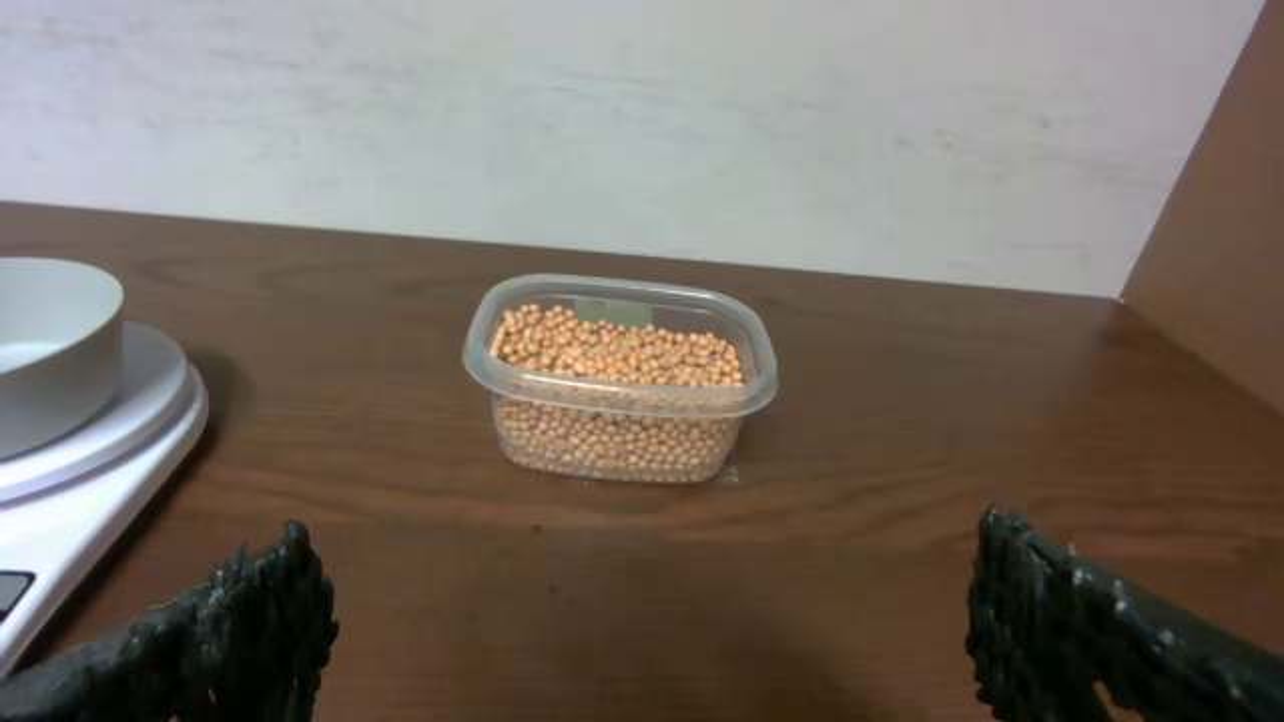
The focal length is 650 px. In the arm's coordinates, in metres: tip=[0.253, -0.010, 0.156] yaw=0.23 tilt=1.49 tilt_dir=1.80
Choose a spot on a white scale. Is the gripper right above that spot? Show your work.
White scale: pixel (77, 484)
Spot straight below the gripper: below the picture
Error right in the picture: about -0.229 m
Error up in the picture: about 0.146 m
Picture right, in the arm's axes = (cos(yaw), sin(yaw)) = (cos(0.23), sin(0.23)) = (0.974, 0.228)
Picture up, in the arm's axes = (-sin(yaw), cos(yaw)) = (-0.228, 0.974)
Move = error right * picture right + error up * picture up = -0.229 * (0.974, 0.228) + 0.146 * (-0.228, 0.974) = (-0.256, 0.090) m
Goal = tip + move = (0.253, -0.010) + (-0.256, 0.090) = (-0.003, 0.080) m
Distance to move = sqrt((-0.256)^2 + 0.090^2) = 0.271 m
Lined up (within 0.02 m)? 0.271 >= 0.02, so no
